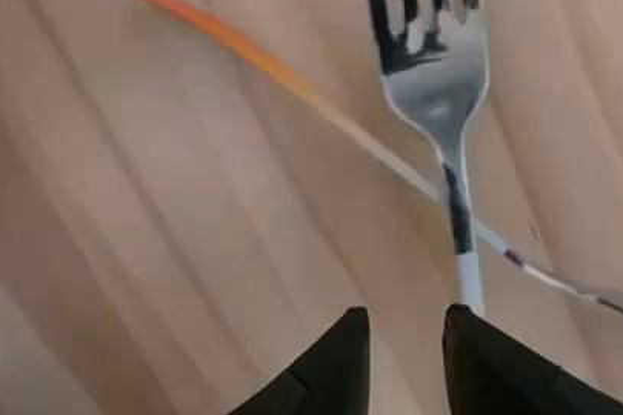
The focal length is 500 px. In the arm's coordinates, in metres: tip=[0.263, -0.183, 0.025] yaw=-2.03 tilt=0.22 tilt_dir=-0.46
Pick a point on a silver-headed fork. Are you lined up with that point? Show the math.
Silver-headed fork: at (434, 54)
Where the gripper would land: (403, 289)
Offset right in the image ~ 0.006 m
Offset up in the image ~ 0.061 m
Image right, in the arm's axes = (cos(yaw), sin(yaw)) = (cos(-2.03), sin(-2.03)) = (-0.443, -0.896)
Image up, in the arm's axes = (-sin(yaw), cos(yaw)) = (0.896, -0.443)
Move = offset right * image right + offset up * image up = 0.006 * (-0.443, -0.896) + 0.061 * (0.896, -0.443) = (0.052, -0.032) m
Target = tip + move = (0.263, -0.183) + (0.052, -0.032) = (0.315, -0.215) m
Distance to move = sqrt(0.052**2 + (-0.032)**2) = 0.061 m
Lined up (within 0.02 m)? 0.061 >= 0.02, so no
